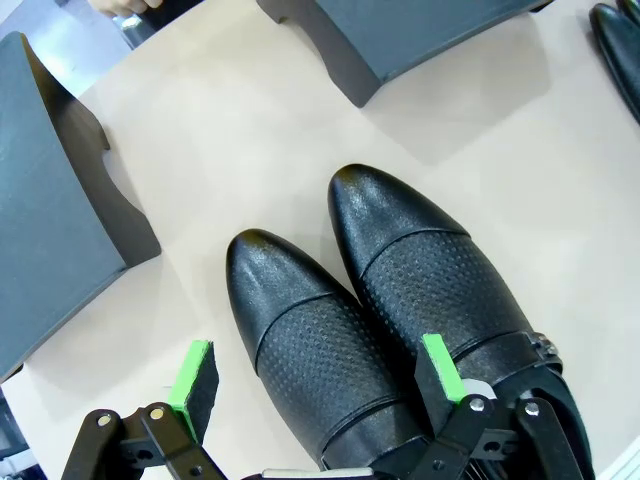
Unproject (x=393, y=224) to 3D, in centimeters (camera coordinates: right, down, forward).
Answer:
(4.4, -1.2, 21.1)

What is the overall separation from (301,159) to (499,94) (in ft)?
0.57

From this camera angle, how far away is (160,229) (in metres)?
0.28

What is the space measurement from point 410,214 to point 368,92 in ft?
0.30

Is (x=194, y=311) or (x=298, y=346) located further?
(x=194, y=311)

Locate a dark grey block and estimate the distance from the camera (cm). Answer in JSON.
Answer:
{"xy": [50, 210], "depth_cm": 20.3}

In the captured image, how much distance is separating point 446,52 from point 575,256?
7.88 inches

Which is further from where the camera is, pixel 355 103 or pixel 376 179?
pixel 355 103

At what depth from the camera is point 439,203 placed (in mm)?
254

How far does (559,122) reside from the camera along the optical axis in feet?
0.82

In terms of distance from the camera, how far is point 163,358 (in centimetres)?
26.0

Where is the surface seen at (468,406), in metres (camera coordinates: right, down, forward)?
(0.043, 0.046, 0.090)

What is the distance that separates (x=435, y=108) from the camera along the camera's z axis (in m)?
0.26

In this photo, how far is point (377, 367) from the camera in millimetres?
181

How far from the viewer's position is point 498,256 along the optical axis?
0.801 ft

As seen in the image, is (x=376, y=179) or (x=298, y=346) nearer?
(x=298, y=346)

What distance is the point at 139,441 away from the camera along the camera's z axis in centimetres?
8.2

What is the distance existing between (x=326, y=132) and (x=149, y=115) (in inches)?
6.45
